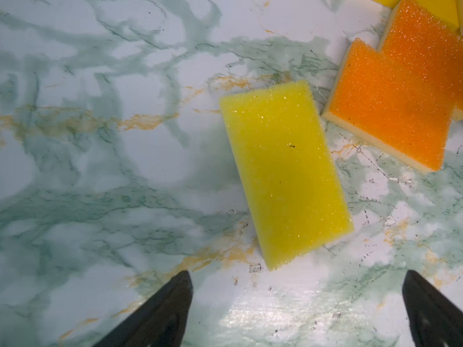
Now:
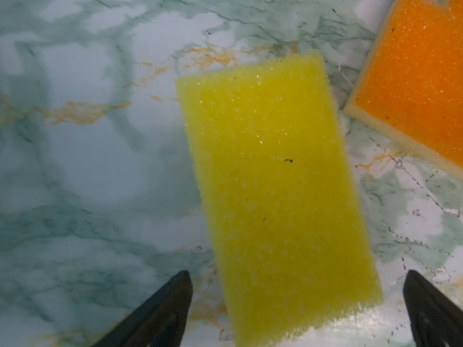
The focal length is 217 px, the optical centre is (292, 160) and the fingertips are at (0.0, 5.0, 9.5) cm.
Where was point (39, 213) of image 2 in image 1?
[118, 192]
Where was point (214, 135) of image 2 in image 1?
[245, 132]
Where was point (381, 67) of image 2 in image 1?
[344, 88]
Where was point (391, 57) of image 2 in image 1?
[349, 82]
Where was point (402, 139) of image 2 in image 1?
[359, 133]
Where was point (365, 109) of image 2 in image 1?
[335, 114]
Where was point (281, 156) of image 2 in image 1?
[287, 144]
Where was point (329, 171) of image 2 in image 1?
[316, 153]
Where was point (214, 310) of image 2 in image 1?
[244, 252]
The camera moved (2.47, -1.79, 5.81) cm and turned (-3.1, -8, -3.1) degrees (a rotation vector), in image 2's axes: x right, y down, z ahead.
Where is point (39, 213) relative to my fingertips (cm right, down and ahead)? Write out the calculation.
Match in image 1: (118, 192)
Lens distortion: small
Without the rotation = (118, 192) rotated by (3.1, 8, 3.1) degrees = (163, 170)
Disparity in x = 163 − 39 = 124 px
Pixels from centre = 163 − 292 = -129 px
Depth = (focal length × move right − pixels from centre × move ahead) ÷ disparity = (217 × 2.47 − (-129) × 5.81) ÷ 124 = (535.99 − (-749.49)) ÷ 124 = 1285.48 ÷ 124 = 10.4 cm
Right of the camera = (x − centre x) × depth ÷ focal length = (39 − 292) × 10.4 ÷ 217 = -12.1 cm
Down from the camera = (y − centre y) × depth ÷ focal length = (213 − 160) × 10.4 ÷ 217 = 2.5 cm
Offset = (right, down, depth) − fingertips = (-12.1, 2.5, 10.4) − (0.0, 5.0, 9.5) = (-12.1, -2.5, 0.9) cm
Between the fingers? no
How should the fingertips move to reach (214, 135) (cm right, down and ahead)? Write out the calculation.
Match in image 1: (245, 132)
Lens distortion: small
Without the rotation = (245, 132) rotated by (3.1, 8, 3.1) degrees = (278, 119)
Disparity in x = 278 − 214 = 64 px
Pixels from centre = 278 − 292 = -14 px
Depth = (focal length × move right − pixels from centre × move ahead) ÷ disparity = (217 × 2.47 − (-14) × 5.81) ÷ 64 = (535.99 − (-81.34)) ÷ 64 = 617.33 ÷ 64 = 9.6 cm
Right of the camera = (x − centre x) × depth ÷ focal length = (214 − 292) × 9.6 ÷ 217 = -3.5 cm
Down from the camera = (y − centre y) × depth ÷ focal length = (135 − 160) × 9.6 ÷ 217 = -1.1 cm
Offset = (right, down, depth) − fingertips = (-3.5, -1.1, 9.6) − (0.0, 5.0, 9.5) = (-3.5, -6.1, 0.1) cm
Between the fingers? no
